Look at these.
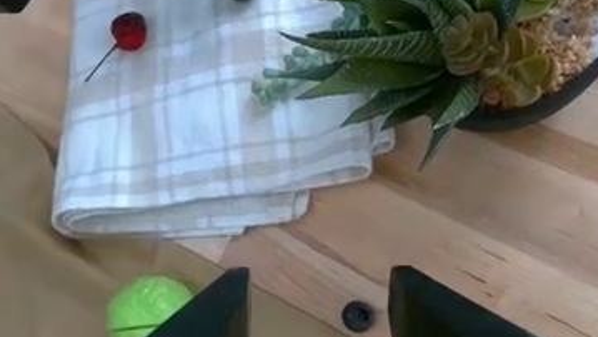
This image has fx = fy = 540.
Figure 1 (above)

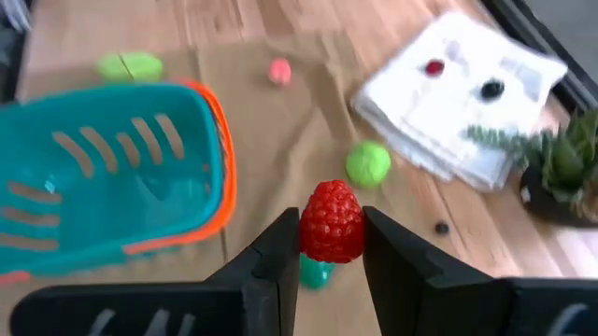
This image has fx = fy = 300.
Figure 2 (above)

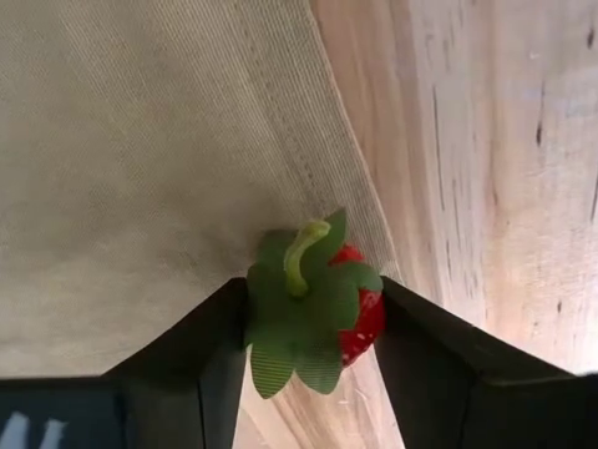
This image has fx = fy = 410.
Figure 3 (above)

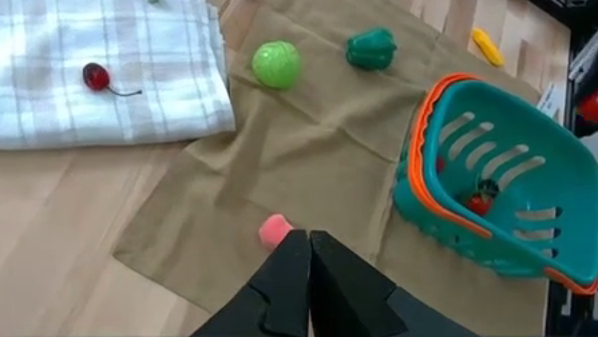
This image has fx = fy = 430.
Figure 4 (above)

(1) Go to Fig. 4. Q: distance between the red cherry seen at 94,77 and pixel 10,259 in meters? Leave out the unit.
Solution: 0.163
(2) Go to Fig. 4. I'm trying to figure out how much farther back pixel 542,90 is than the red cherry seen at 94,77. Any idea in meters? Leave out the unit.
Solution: 0.294
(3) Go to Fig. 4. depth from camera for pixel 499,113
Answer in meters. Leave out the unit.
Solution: 0.481
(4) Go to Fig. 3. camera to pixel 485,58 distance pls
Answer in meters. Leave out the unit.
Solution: 0.084
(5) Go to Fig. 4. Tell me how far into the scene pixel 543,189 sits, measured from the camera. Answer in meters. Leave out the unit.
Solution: 0.532
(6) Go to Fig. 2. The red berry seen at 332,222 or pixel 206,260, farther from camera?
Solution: pixel 206,260
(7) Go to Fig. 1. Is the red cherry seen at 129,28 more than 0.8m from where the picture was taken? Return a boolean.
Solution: false
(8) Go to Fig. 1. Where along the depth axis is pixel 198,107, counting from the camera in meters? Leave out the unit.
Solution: 0.313
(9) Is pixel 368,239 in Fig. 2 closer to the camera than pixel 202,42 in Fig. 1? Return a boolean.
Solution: true
